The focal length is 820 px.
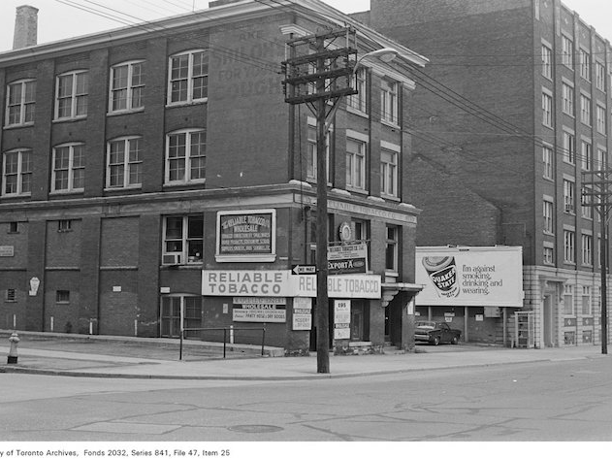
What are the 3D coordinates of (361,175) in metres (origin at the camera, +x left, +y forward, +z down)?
(-2.47, 36.45, -2.43)

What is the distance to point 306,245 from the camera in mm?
32000

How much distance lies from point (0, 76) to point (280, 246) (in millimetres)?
18358

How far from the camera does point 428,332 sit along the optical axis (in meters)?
46.6

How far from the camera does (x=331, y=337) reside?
112 ft

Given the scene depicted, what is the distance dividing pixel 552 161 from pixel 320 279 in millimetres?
37442

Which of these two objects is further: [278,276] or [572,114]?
[572,114]

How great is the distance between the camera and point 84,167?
123 feet

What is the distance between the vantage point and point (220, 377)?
855 inches

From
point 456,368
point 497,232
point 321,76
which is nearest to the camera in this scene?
point 321,76

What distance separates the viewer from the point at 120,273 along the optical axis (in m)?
35.7

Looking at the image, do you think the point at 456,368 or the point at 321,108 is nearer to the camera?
the point at 321,108

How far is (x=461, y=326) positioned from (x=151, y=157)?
1056 inches

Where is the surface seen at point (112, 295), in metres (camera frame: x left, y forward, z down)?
(8.50, 35.84, 2.89)

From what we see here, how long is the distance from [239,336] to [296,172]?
680 centimetres

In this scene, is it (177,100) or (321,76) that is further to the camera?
(177,100)

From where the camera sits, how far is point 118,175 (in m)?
36.7

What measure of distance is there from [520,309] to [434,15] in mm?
22125

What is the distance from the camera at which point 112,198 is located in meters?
35.7

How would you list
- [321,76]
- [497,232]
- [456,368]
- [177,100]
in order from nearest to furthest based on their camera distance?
[321,76]
[456,368]
[177,100]
[497,232]

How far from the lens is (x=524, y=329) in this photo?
52347 millimetres

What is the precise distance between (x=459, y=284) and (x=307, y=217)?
77.9 ft

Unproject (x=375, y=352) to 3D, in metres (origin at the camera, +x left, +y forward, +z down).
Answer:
(-3.09, 36.11, 5.45)
